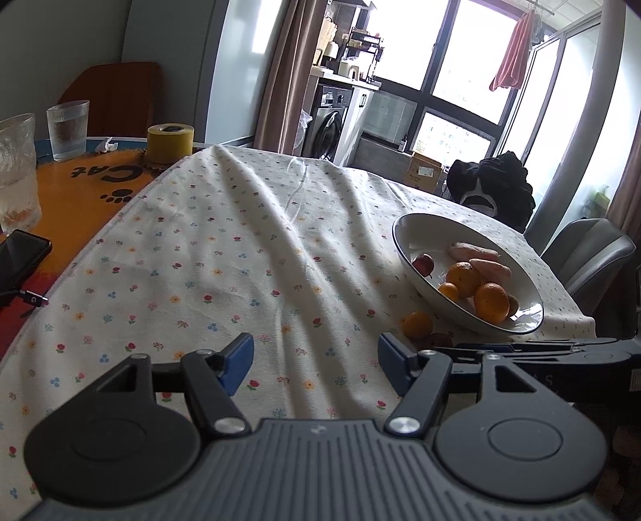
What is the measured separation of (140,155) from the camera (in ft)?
1.350

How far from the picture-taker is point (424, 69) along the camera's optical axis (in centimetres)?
219.1

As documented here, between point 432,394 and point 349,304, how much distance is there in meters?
0.182

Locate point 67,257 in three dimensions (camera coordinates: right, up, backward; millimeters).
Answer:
(-230, 8, -204)

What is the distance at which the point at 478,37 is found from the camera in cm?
176.0

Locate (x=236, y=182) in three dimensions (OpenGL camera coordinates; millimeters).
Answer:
(-108, 114, -380)

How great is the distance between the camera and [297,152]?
160.1 centimetres

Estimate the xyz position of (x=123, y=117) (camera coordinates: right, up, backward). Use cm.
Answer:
(-63.0, 48.9, -73.0)

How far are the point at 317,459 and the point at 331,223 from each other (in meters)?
0.319

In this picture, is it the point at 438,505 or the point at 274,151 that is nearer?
the point at 438,505

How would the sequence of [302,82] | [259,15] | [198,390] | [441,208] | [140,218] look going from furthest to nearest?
[302,82], [259,15], [441,208], [140,218], [198,390]

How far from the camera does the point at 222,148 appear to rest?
471mm

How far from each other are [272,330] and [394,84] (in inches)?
114.03

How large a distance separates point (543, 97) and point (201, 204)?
7.239 feet

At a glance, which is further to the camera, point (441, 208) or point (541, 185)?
point (541, 185)

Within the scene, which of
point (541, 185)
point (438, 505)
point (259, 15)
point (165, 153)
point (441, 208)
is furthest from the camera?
point (541, 185)

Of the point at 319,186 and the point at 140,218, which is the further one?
the point at 319,186

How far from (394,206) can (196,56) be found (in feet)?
2.617

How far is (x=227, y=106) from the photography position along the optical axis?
34.96 inches

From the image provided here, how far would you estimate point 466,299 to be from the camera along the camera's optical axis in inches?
11.52

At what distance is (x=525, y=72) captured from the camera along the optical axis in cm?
131.4

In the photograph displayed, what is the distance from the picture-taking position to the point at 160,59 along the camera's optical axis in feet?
2.416

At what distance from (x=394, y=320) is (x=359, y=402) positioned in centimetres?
9.3
